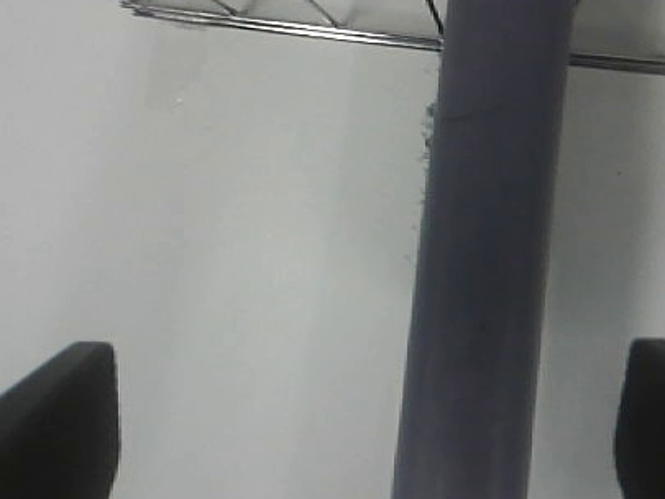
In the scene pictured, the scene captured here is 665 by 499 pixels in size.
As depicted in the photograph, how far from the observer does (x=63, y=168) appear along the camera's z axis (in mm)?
310

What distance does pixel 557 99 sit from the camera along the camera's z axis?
0.170 meters

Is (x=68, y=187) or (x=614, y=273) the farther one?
(x=68, y=187)

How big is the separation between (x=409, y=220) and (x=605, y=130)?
7.2 cm

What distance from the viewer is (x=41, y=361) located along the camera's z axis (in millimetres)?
324

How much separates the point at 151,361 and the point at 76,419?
0.212m

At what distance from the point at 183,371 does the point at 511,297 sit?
17.5 centimetres

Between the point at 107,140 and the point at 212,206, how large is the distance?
4.6 cm

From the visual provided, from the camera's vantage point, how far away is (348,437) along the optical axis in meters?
0.301

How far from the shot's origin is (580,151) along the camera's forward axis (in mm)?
267

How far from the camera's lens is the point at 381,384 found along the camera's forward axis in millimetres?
295

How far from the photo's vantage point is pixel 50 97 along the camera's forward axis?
30.7 cm

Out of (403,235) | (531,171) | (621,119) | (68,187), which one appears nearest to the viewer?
(531,171)

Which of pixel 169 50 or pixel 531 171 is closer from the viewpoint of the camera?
pixel 531 171

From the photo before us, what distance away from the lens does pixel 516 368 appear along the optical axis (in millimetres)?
166

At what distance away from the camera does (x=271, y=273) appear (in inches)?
11.74

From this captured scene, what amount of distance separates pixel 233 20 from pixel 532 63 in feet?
0.490

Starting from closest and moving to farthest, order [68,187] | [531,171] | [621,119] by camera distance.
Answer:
[531,171]
[621,119]
[68,187]

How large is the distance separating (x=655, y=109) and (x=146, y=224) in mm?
182

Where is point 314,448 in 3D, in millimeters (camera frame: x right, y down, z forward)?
(-6, 72, 304)

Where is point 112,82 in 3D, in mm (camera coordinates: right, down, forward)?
(-80, -61, 301)

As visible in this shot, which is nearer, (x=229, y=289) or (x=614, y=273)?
(x=614, y=273)

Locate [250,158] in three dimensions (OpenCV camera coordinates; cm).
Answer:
(-2.9, -3.3, 29.4)
